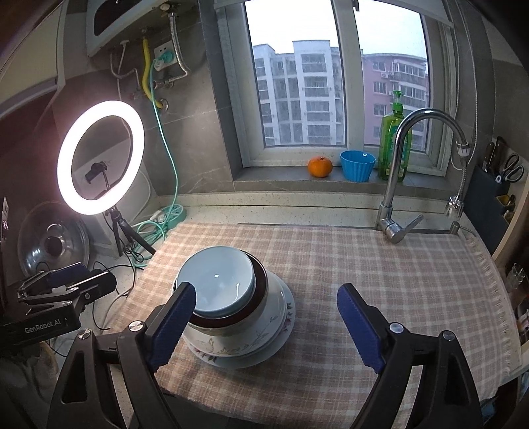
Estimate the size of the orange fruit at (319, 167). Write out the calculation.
Real size ≈ 7.8 cm
Edge pixels: (307, 167), (333, 167)
Size in pixels = 333 - 307 = 26 px
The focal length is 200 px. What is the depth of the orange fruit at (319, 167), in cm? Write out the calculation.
Distance = focal length · real size / size in pixels = 200 · 7.8 / 26 = 60.0 cm
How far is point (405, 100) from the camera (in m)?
0.46
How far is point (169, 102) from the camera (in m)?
0.50
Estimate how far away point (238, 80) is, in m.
0.54
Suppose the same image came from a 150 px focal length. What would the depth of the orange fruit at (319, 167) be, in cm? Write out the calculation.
Distance = focal length · real size / size in pixels = 150 · 7.8 / 26 = 45.0 cm
